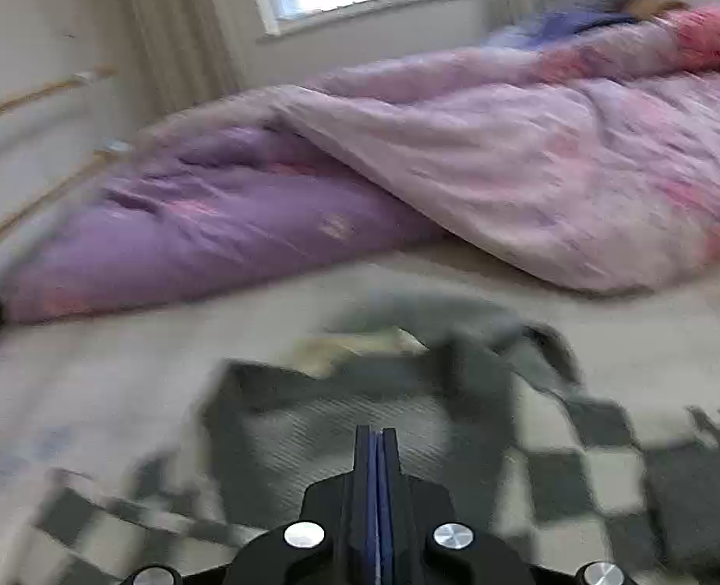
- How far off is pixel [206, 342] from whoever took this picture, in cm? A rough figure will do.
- 57cm.
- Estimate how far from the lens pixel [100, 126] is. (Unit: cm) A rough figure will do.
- 245cm.
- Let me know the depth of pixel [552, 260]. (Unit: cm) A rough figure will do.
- 46cm.
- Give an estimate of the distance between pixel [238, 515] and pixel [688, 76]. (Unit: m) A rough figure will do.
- 0.76m.
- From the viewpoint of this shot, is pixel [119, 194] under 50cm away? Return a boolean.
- False
